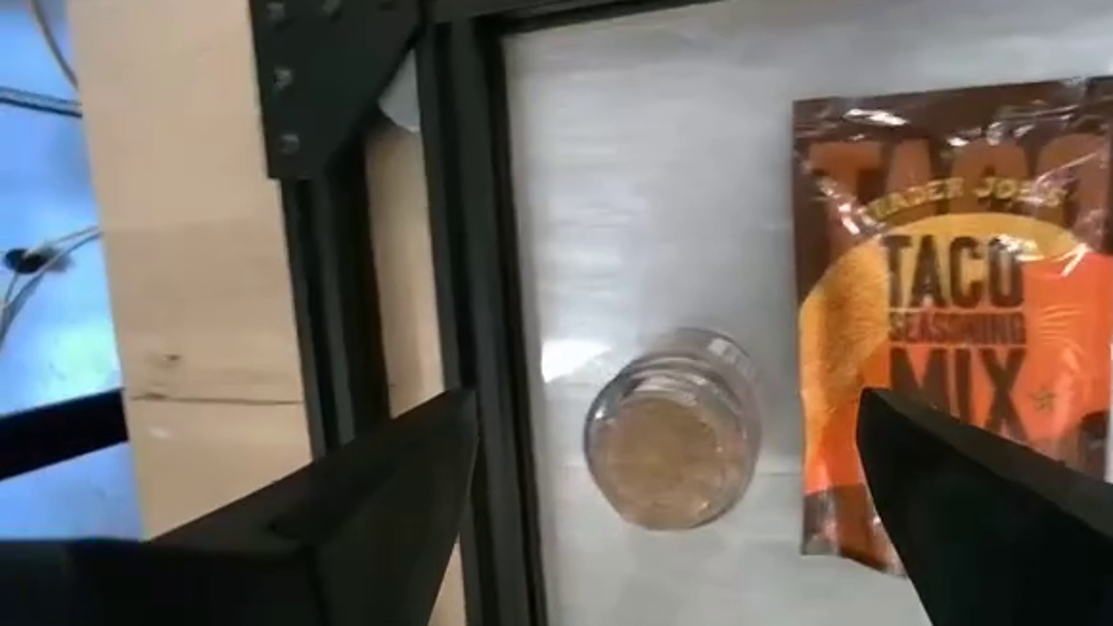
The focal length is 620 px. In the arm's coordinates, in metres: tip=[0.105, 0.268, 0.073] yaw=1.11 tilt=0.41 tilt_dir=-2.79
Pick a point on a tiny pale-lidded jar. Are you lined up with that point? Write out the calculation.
Tiny pale-lidded jar: pixel (669, 431)
Going straight down, the gripper lands at: (705, 385)
Error right in the image ~ -0.007 m
Error up in the image ~ -0.009 m
Image right, in the arm's axes = (cos(yaw), sin(yaw)) = (cos(1.11), sin(1.11)) = (0.445, 0.896)
Image up, in the arm's axes = (-sin(yaw), cos(yaw)) = (-0.896, 0.445)
Move = error right * image right + error up * image up = -0.007 * (0.445, 0.896) + (-0.009) * (-0.896, 0.445) = (0.005, -0.010) m
Goal = tip + move = (0.105, 0.268) + (0.005, -0.010) = (0.110, 0.258) m
Length of the move = sqrt(0.005**2 + (-0.010)**2) = 0.011 m
Lined up (within 0.02 m)? 0.011 < 0.02, so yes
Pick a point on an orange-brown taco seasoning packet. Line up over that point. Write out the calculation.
Orange-brown taco seasoning packet: pixel (968, 307)
Going straight down, the gripper lands at: (705, 385)
Error right in the image ~ 0.061 m
Error up in the image ~ 0.016 m
Image right, in the arm's axes = (cos(yaw), sin(yaw)) = (cos(1.11), sin(1.11)) = (0.445, 0.896)
Image up, in the arm's axes = (-sin(yaw), cos(yaw)) = (-0.896, 0.445)
Move = error right * image right + error up * image up = 0.061 * (0.445, 0.896) + 0.016 * (-0.896, 0.445) = (0.013, 0.062) m
Goal = tip + move = (0.105, 0.268) + (0.013, 0.062) = (0.118, 0.330) m
Length of the move = sqrt(0.013**2 + 0.062**2) = 0.063 m
Already lined up (within 0.02 m)? 0.063 >= 0.02, so no
